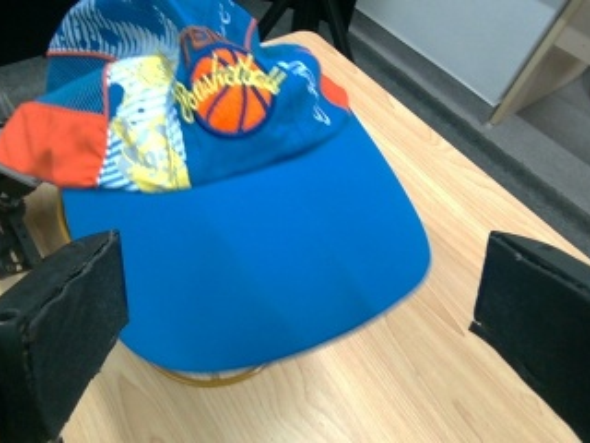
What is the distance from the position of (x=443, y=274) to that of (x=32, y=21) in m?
1.46

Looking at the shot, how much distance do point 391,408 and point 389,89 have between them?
1470mm

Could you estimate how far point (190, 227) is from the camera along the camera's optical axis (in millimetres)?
148

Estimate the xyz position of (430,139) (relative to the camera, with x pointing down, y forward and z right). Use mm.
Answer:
(-108, 541, 177)

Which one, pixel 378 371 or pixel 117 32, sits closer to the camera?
pixel 117 32

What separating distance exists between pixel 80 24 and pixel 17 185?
0.18 m

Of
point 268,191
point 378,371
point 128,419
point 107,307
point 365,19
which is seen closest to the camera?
point 107,307

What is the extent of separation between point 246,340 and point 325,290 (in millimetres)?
31

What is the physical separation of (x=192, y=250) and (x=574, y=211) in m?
1.52

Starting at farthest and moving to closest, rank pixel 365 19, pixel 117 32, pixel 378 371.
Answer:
pixel 365 19 → pixel 378 371 → pixel 117 32

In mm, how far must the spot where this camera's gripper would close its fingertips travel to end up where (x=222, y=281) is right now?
39

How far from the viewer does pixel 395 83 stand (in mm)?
1643

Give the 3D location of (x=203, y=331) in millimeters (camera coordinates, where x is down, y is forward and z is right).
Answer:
(37, 133, -31)

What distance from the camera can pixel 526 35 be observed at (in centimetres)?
127.4

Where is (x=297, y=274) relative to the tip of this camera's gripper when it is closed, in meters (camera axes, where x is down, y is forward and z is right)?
(0.012, 0.027, 0.001)

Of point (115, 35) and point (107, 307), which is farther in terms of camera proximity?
point (115, 35)

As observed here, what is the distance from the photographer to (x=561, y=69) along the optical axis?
1.51 meters

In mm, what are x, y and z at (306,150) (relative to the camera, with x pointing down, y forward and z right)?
(-30, 169, 5)

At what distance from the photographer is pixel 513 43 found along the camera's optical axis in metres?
1.31

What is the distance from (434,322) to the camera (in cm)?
39.3

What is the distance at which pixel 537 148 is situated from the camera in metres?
1.48

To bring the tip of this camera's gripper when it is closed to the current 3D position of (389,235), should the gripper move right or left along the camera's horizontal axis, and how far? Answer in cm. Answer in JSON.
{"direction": "right", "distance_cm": 3.6}

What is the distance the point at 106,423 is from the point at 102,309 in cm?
29.0

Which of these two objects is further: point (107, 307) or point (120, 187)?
point (120, 187)

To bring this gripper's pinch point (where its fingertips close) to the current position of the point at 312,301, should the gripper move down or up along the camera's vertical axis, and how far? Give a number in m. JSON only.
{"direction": "down", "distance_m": 0.020}

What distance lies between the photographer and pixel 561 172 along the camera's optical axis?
142.0 centimetres

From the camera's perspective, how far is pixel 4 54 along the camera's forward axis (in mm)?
1238
